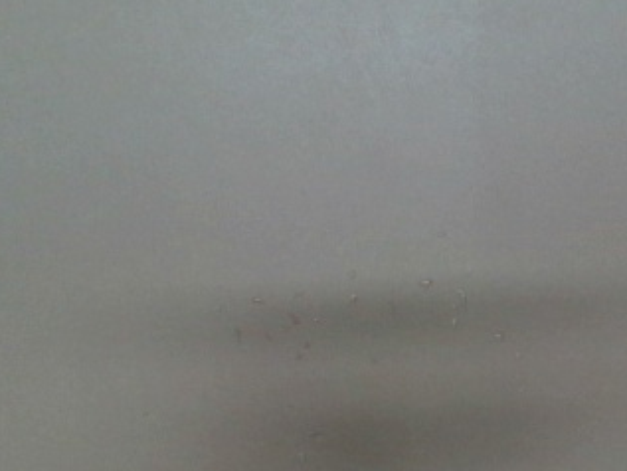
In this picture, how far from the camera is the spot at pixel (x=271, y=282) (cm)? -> Around 50.4 cm.
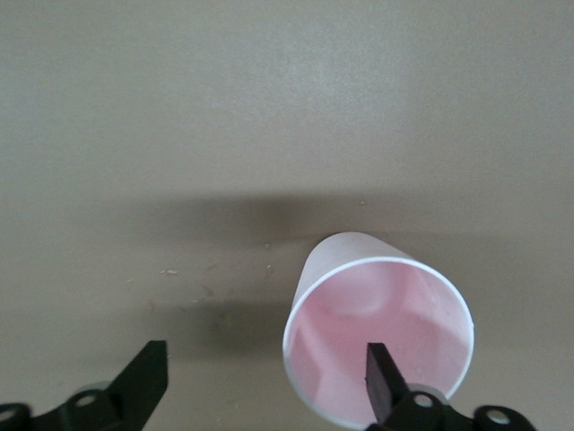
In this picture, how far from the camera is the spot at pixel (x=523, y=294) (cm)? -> Around 22.0 cm.
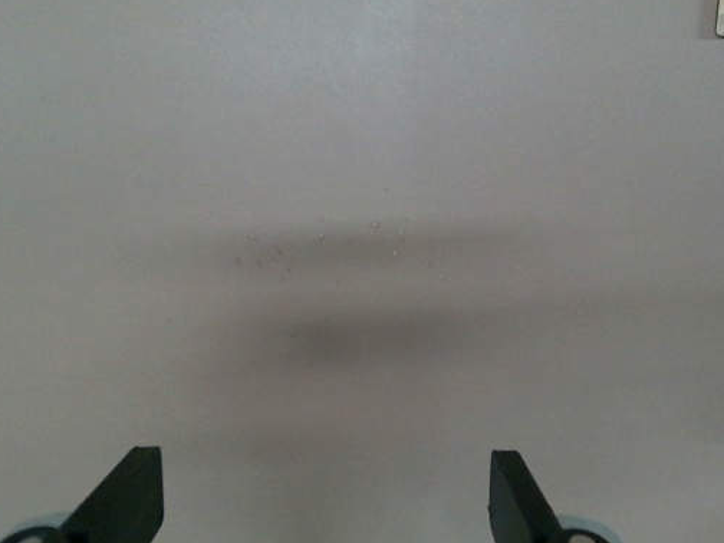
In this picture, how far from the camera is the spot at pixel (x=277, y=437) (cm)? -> Around 56.1 cm.
